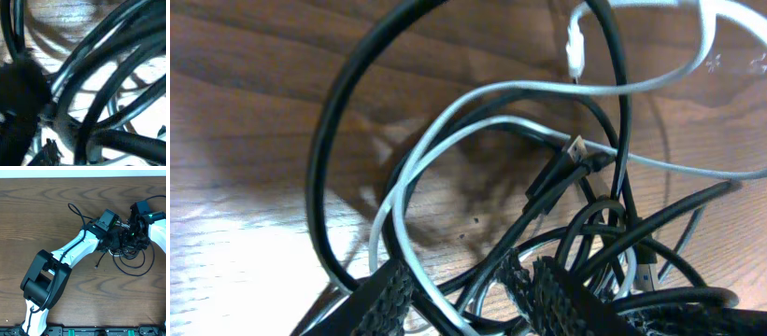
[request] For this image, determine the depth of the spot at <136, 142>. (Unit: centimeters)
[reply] around 9.2 cm
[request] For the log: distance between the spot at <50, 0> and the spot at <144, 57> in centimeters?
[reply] around 5.7 cm
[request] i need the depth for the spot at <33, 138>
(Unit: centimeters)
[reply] around 9.5 cm
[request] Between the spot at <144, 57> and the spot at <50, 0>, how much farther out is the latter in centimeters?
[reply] around 3.6 cm
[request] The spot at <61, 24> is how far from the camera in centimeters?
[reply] around 14.4 cm
